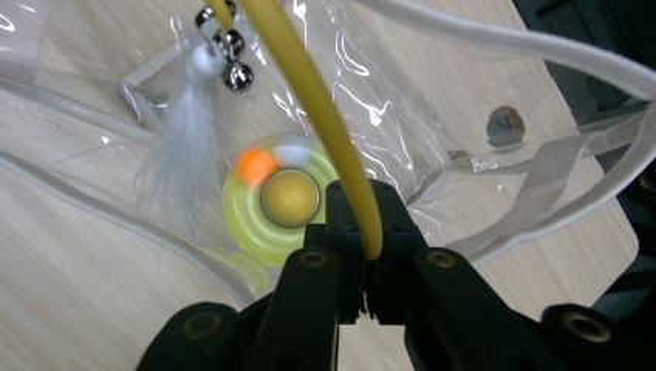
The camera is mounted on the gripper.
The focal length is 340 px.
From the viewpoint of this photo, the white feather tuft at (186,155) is 28.2 cm away.
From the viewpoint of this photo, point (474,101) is 35.0 cm away.
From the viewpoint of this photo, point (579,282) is 40.3 cm away.
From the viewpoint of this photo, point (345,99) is 31.6 cm away.
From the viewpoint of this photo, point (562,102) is 37.9 cm away.
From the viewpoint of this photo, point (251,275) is 30.3 cm away.
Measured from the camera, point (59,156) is 26.4 cm away.
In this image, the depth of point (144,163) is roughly 27.6 cm.
